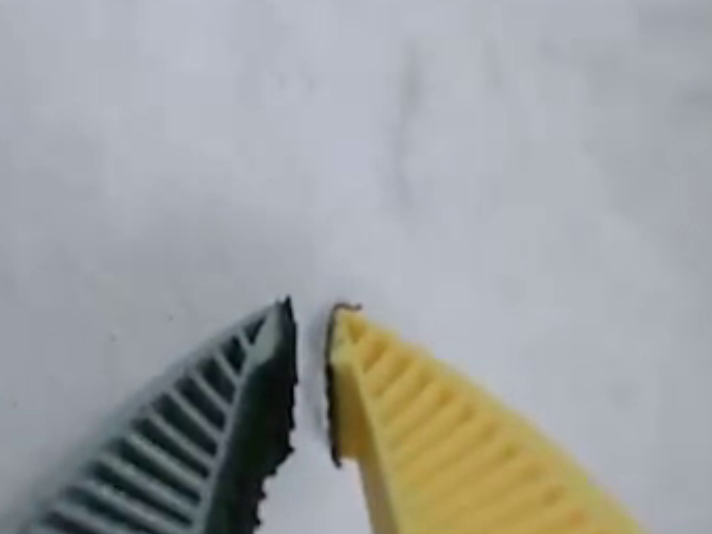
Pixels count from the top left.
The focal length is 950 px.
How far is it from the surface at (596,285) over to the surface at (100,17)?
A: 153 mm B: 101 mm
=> B
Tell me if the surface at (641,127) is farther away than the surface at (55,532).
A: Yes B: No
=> A
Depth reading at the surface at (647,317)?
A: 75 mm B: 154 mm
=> B
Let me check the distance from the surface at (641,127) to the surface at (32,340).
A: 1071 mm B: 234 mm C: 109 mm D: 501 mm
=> C
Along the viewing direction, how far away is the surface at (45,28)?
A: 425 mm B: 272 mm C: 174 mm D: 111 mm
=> C
